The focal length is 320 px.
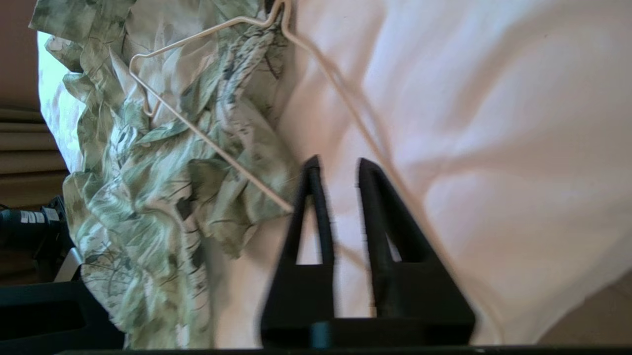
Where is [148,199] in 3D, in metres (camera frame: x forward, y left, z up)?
(0.271, 0.144, -0.017)

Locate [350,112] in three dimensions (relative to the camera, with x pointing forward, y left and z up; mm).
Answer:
(184, -20, 39)

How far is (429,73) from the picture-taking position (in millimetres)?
152

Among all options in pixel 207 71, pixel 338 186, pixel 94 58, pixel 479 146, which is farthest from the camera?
pixel 94 58

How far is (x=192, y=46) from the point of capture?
10.76 inches

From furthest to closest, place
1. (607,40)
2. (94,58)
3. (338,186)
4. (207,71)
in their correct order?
(94,58), (207,71), (338,186), (607,40)

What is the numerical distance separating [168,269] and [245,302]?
13.3cm

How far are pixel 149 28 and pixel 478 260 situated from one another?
16.25 inches

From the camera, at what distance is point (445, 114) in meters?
0.149

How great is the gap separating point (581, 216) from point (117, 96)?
20.27 inches

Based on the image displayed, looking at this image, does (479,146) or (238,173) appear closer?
(479,146)

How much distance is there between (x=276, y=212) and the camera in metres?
0.222

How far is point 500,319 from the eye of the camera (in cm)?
15.5

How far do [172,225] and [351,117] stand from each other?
24.9 cm

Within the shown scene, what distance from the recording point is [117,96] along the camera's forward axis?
440 mm

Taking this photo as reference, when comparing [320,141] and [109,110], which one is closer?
[320,141]

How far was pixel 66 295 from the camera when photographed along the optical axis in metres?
0.504

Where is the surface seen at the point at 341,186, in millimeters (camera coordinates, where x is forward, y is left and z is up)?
(196, -15, -4)

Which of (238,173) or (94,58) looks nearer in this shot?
(238,173)

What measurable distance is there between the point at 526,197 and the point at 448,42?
0.254ft

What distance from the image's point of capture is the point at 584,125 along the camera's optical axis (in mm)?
119

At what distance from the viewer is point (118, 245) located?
38.9cm
